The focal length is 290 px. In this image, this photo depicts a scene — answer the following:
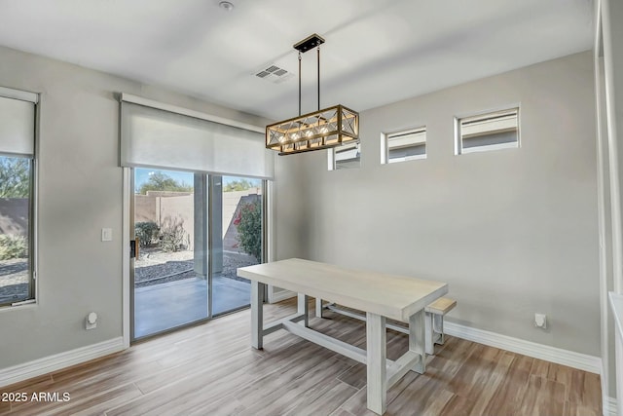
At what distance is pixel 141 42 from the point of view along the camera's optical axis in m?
2.40

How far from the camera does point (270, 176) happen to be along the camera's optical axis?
4.38 meters

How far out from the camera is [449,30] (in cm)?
226

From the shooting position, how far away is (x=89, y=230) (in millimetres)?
2803

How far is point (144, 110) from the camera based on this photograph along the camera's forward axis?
122 inches

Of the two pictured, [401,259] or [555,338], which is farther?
[401,259]

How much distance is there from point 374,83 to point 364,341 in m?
2.80

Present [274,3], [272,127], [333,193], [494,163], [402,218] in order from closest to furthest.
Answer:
[274,3] → [272,127] → [494,163] → [402,218] → [333,193]

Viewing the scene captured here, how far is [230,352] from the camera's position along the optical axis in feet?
9.54

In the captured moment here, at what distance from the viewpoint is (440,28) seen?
2.24m

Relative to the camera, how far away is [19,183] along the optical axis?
2.55m

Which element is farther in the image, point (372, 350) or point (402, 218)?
point (402, 218)

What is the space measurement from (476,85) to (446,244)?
175cm

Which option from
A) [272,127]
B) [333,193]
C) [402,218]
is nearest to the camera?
[272,127]

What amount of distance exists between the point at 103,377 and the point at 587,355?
4.17 meters

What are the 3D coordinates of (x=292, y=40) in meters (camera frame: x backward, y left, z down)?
(-2.38, 0.16, -1.37)

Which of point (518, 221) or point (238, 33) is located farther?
point (518, 221)

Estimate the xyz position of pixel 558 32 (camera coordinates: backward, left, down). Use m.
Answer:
(-2.29, -1.94, -1.38)

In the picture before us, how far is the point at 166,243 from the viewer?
135 inches

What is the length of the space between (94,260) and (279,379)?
210cm

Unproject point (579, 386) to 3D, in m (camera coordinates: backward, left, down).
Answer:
(-2.32, -2.13, 1.41)

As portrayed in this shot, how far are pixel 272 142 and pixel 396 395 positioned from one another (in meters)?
2.28

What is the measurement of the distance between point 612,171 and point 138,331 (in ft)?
13.2
